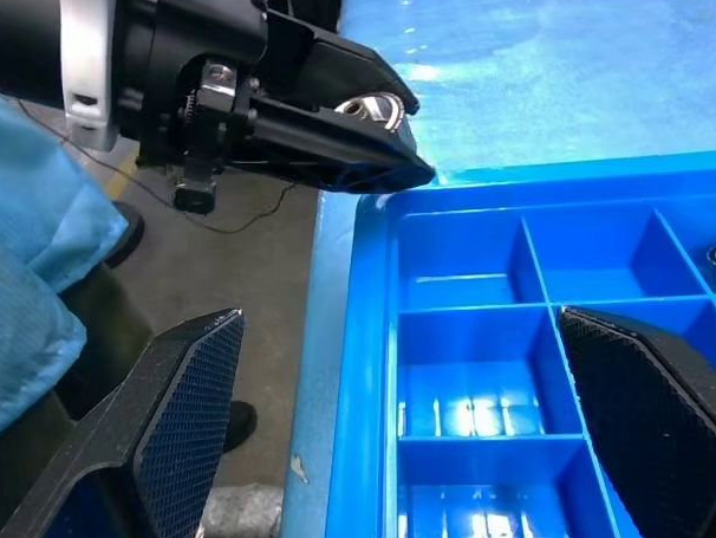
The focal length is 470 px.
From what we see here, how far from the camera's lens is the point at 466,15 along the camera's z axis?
485 millimetres

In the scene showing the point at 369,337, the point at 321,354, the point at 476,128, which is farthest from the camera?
the point at 476,128

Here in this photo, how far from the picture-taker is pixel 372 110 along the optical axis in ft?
0.590

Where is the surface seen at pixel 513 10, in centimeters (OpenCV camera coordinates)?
(16.0, -26.7, 48.0)

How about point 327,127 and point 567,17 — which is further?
point 567,17

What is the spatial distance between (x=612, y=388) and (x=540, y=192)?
133 millimetres

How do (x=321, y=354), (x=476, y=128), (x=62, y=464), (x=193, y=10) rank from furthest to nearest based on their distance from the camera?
(x=476, y=128) > (x=321, y=354) > (x=193, y=10) > (x=62, y=464)

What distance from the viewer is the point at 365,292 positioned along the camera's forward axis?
0.178 metres

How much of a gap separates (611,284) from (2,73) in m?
0.248

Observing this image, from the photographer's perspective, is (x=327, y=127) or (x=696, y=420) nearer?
(x=696, y=420)

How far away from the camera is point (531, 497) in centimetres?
17.3

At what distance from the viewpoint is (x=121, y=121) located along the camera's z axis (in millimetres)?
139

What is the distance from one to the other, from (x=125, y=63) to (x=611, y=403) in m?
0.147

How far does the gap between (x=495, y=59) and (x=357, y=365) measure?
0.359 meters

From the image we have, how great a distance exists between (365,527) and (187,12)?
0.148 meters

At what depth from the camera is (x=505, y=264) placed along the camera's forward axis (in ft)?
0.760

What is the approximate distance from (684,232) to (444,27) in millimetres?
356

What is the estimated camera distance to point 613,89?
355 mm

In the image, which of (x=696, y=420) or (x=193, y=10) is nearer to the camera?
(x=696, y=420)

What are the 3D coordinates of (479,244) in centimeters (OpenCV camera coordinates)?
(5.7, -1.2, 22.3)

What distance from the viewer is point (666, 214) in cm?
20.4

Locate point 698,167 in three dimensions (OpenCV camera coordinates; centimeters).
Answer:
(13.9, -4.1, 19.0)

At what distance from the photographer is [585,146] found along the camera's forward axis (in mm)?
313
